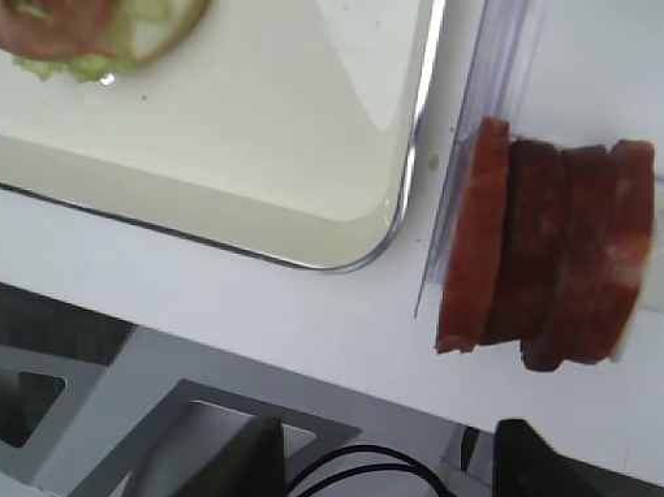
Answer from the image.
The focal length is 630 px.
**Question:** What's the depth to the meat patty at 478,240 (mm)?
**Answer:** 153 mm

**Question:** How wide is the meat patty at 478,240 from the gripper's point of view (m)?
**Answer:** 0.011 m

